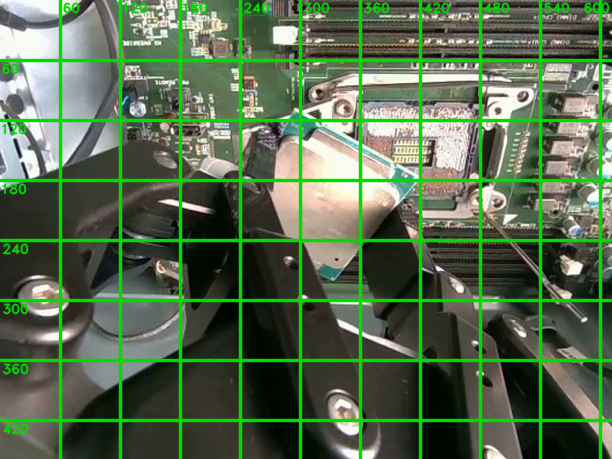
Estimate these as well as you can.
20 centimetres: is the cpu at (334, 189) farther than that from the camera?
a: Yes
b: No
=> b
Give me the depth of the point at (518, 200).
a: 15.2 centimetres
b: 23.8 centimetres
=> b
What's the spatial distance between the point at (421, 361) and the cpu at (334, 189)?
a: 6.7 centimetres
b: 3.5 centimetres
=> a
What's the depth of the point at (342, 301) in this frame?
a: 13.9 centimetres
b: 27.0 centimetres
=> b
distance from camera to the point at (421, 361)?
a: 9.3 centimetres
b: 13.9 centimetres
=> a
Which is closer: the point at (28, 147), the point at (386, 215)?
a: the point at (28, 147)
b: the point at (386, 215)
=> b
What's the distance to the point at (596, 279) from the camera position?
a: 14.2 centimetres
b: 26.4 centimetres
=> b
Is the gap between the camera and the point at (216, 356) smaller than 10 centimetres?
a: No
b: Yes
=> b
